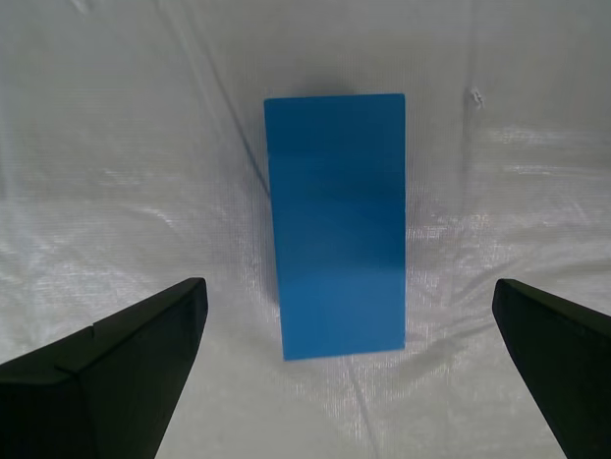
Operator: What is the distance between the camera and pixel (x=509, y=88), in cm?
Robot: 14.4 centimeters.
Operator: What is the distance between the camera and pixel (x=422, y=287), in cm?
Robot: 16.1 centimeters.
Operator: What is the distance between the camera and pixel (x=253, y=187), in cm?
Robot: 14.4 centimeters.
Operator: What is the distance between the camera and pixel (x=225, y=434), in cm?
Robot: 16.7 centimeters.
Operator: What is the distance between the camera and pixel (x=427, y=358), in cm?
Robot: 16.8 centimeters.
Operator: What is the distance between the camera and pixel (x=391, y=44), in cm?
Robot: 13.6 centimeters.
